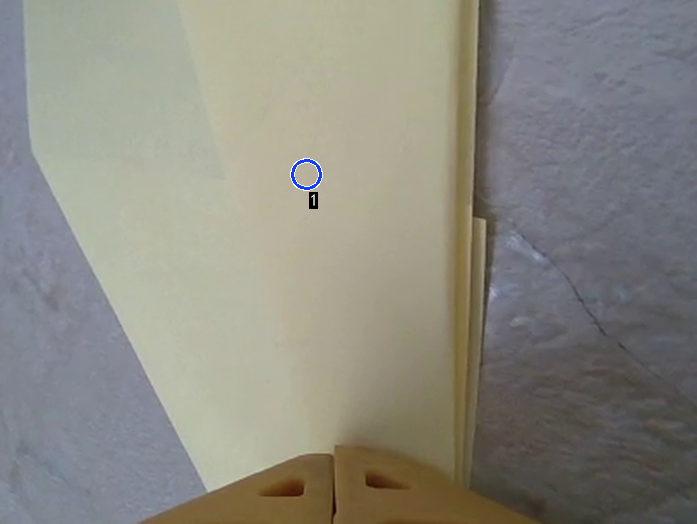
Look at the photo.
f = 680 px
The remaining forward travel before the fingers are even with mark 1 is 17 mm.
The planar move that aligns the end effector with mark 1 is 5 mm left and 39 mm up.
